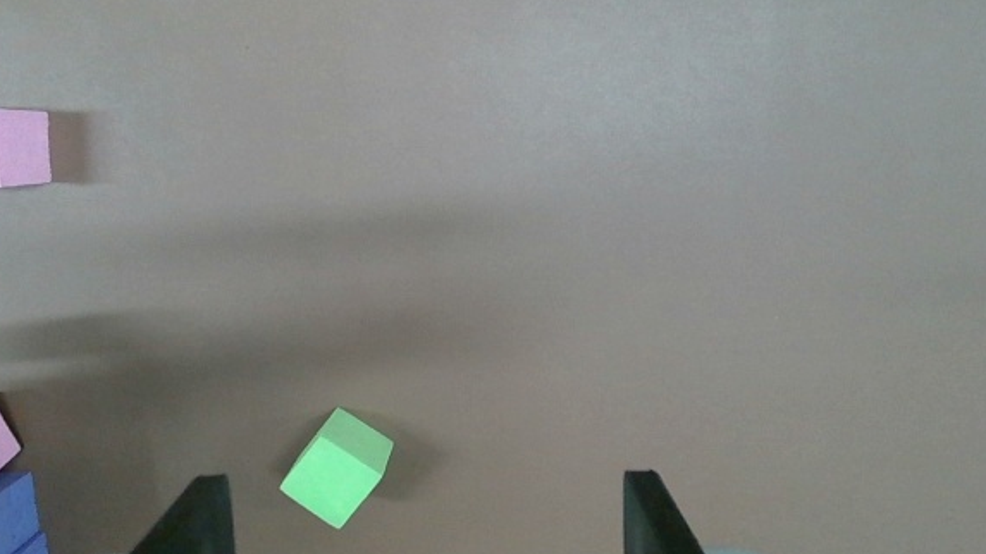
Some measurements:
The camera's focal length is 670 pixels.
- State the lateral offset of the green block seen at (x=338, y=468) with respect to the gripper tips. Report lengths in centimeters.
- 9.2 cm to the left.
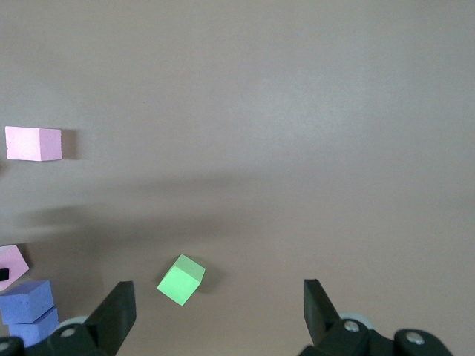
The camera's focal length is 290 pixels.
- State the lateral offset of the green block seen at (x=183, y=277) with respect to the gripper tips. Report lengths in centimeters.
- 8.8 cm to the left.
